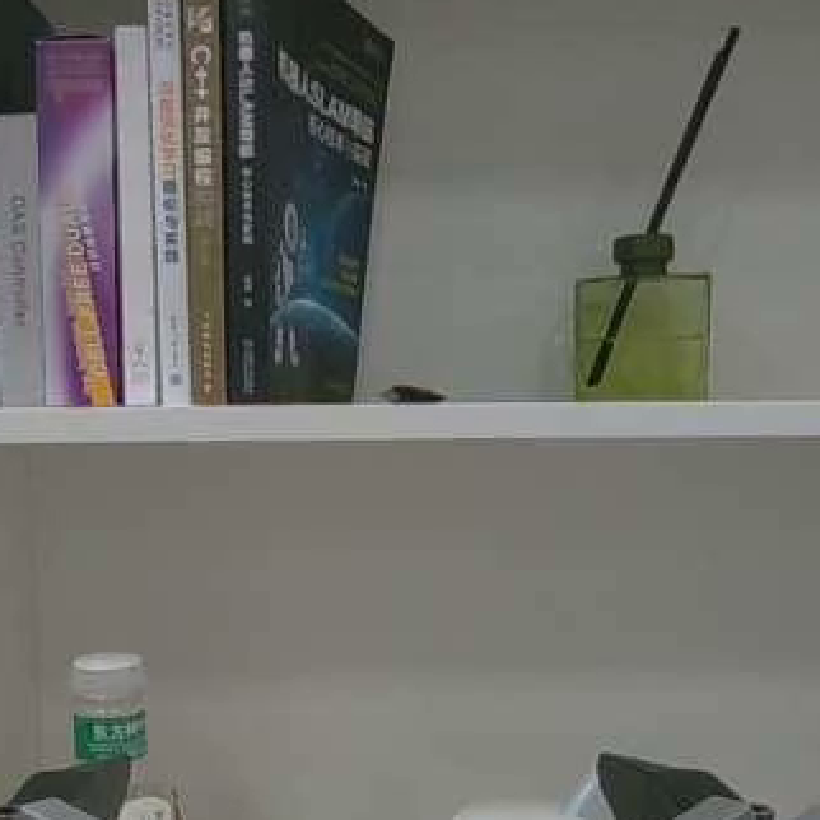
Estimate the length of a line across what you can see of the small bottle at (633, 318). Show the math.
Real size: about 8.7 cm
Opposite edges: (576, 318), (709, 318)
Size in the image = 709 - 576 = 133 px
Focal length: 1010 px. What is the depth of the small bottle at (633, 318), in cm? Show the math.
Depth = focal length * real size / size in the image = 1010 * 8.7 / 133 = 66.1 cm
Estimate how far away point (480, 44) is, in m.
0.72
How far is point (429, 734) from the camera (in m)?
0.79
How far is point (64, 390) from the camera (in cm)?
57.3
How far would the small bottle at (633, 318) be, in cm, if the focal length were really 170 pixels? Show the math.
Depth = focal length * real size / size in the image = 170 * 8.7 / 133 = 11.1 cm
